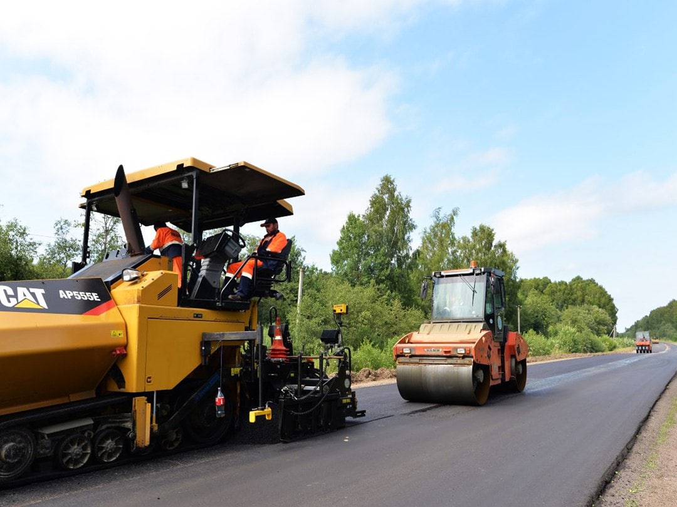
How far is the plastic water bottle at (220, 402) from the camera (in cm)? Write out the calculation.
Edges: (219, 387), (220, 417)
Real span ≈ 29.7 cm
Apparent span = √((220 - 219)² + (417 - 387)²) = 30 px
Focal length ≈ 530 px
Distance = focal length · real span / apparent span = 530 · 29.7 / 30 = 524.7 cm
